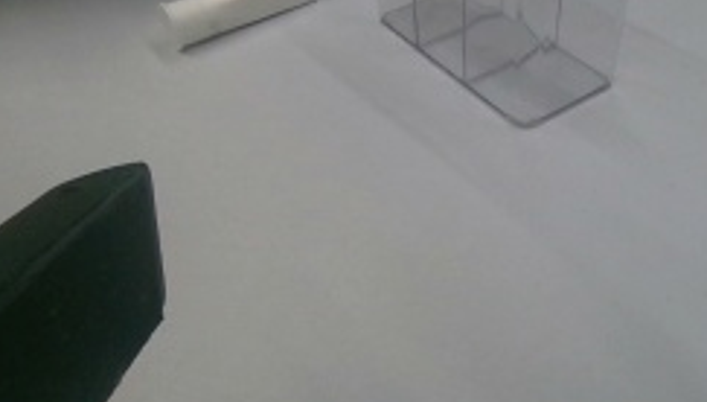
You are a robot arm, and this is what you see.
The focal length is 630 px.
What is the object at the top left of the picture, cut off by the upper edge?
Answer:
A whitish rod or tube
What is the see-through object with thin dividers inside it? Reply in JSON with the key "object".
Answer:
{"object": "clear plastic container with compartments"}
The table located at <362, 219> is how far from the spot at <91, 374>? Roughly is fine.
Answer:
177 mm
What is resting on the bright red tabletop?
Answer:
The tabletop is white or pale grey, not red; a clear container and a whitish rod are on it.
